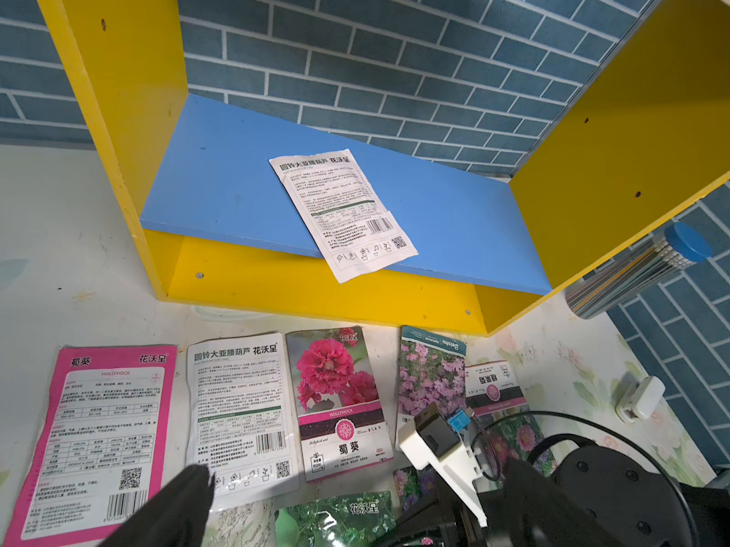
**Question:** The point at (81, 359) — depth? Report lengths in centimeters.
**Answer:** Estimated at 32.0 centimeters.

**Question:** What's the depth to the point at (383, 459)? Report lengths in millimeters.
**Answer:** Roughly 369 millimeters.

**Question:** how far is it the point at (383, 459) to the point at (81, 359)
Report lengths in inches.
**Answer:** Close to 14.2 inches.

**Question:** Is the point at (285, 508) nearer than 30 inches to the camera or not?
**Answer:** Yep.

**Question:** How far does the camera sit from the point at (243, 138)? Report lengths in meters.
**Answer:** Depth: 0.374 meters.

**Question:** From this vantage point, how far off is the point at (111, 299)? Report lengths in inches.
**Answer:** About 14.3 inches.

